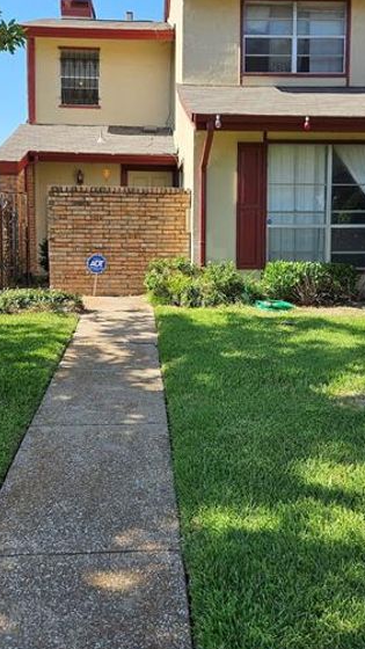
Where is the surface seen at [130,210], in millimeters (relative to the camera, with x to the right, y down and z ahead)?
(-939, -2059, 11751)

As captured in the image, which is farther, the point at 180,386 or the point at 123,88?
the point at 123,88

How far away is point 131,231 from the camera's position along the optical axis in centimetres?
1180

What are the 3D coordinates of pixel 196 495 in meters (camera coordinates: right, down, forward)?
(0.08, 0.95, 3.71)

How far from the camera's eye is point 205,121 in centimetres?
1018

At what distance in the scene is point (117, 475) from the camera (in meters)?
4.08

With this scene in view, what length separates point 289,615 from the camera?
104 inches

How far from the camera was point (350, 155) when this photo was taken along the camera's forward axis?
446 inches

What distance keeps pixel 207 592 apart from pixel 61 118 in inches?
566

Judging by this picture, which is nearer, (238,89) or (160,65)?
(238,89)

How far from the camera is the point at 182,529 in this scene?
133 inches

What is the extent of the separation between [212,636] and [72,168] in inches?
515

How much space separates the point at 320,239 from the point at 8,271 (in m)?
6.05

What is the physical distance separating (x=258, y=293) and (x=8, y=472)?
23.0 ft

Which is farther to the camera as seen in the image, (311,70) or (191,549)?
(311,70)

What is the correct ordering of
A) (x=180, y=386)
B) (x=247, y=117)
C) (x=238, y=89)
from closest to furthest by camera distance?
(x=180, y=386)
(x=247, y=117)
(x=238, y=89)

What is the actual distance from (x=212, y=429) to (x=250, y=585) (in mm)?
1932

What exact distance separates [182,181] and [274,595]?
36.4ft

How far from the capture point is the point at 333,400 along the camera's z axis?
547cm

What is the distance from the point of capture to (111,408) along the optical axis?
5.41m

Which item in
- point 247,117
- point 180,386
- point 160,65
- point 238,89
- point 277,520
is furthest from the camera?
point 160,65

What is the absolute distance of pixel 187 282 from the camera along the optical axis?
34.2 feet

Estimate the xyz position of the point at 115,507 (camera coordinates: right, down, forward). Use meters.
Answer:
(-0.37, 0.99, 3.66)
